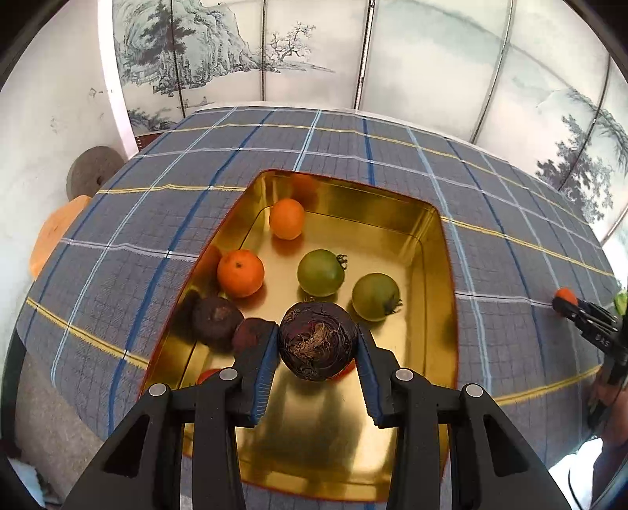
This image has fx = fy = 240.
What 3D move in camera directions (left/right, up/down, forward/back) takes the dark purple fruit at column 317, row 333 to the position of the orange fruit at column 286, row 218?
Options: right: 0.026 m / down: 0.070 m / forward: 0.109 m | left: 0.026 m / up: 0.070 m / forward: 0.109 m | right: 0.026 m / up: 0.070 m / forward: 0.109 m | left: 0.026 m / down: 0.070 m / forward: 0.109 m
left: 0.026 m / up: 0.070 m / forward: 0.109 m
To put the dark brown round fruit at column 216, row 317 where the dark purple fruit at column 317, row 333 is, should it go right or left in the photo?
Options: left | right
right
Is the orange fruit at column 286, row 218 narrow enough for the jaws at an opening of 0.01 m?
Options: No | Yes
No
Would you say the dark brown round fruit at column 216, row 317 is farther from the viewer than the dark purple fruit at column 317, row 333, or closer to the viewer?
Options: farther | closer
farther
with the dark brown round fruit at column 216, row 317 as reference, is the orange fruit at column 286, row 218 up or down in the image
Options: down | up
up
